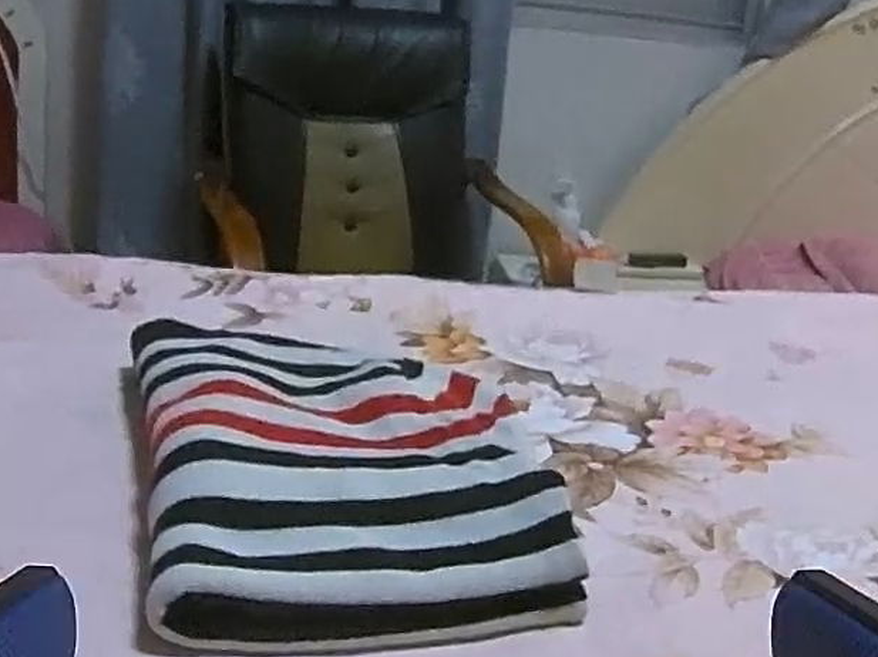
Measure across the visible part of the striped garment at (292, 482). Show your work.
Real span ≈ 20.2 cm
Opposite edges: (149, 490), (550, 470)
Apparent span = √((550 - 149)² + (490 - 470)²) = 401 px
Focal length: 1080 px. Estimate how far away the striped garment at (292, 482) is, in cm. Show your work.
Distance = focal length · real span / apparent span = 1080 · 20.2 / 401 = 54.4 cm
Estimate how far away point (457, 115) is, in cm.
192.5
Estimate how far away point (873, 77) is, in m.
2.181
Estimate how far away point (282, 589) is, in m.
0.467
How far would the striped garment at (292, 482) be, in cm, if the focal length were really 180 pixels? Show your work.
Distance = focal length · real span / apparent span = 180 · 20.2 / 401 = 9.1 cm
